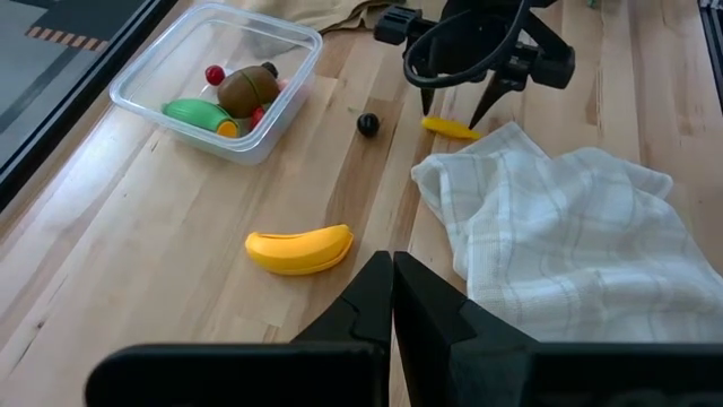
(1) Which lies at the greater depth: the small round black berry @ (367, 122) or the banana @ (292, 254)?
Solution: That's the small round black berry.
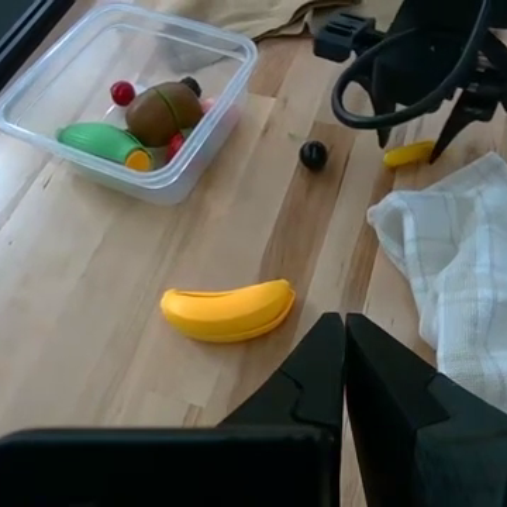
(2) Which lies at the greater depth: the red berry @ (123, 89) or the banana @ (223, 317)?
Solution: That's the red berry.
